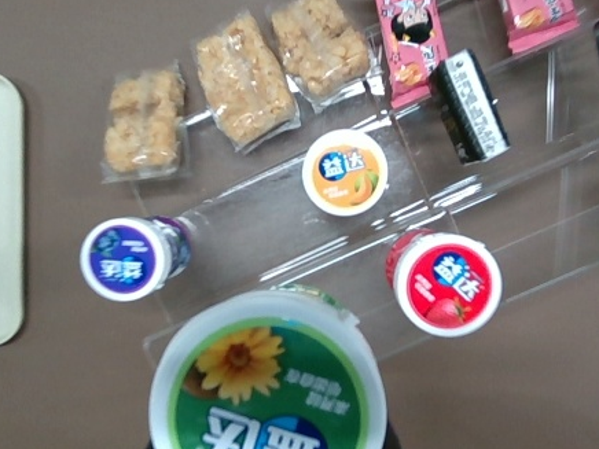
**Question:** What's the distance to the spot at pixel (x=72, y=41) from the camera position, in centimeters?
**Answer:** about 51.8 centimeters

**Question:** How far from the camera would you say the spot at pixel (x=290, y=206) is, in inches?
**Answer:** about 20.0 inches

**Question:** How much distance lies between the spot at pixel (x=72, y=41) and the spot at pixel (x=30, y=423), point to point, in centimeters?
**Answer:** about 38.1 centimeters

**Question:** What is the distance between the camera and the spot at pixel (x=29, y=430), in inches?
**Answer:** about 21.0 inches

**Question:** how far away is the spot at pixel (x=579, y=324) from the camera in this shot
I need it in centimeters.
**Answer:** about 49.6 centimeters

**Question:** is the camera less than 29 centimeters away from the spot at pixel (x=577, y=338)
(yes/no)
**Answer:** no

